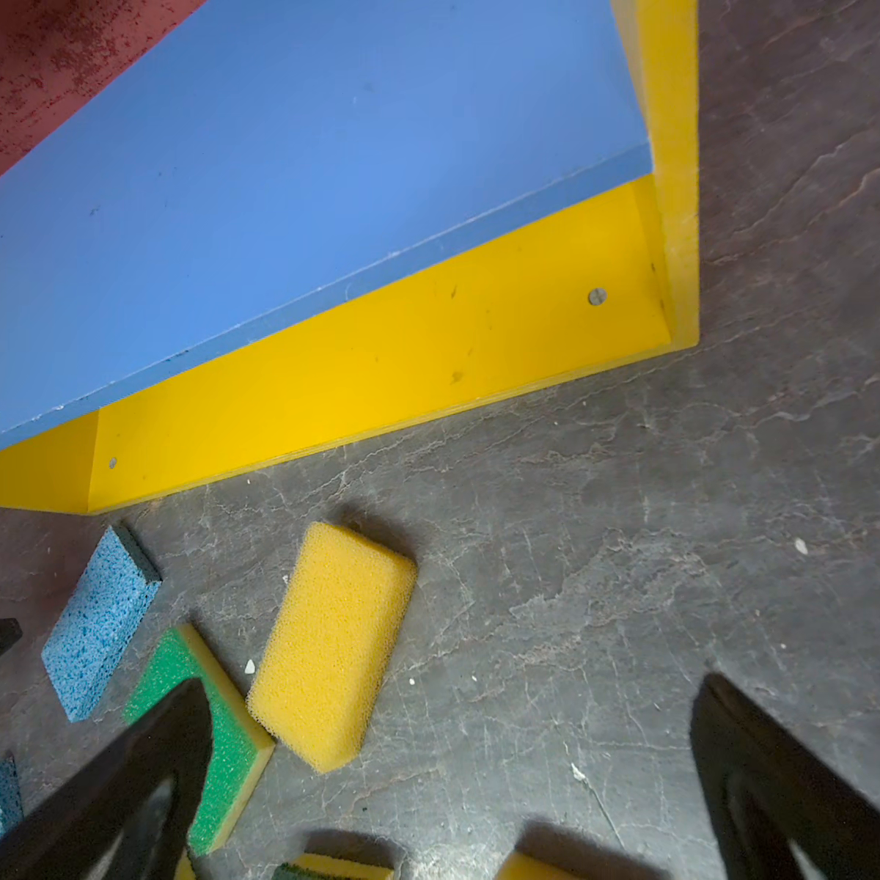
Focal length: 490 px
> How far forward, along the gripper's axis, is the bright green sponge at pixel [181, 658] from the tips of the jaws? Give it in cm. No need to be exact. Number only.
17
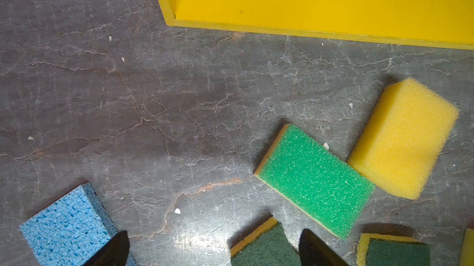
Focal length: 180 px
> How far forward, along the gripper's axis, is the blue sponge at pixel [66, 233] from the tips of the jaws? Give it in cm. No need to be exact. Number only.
7
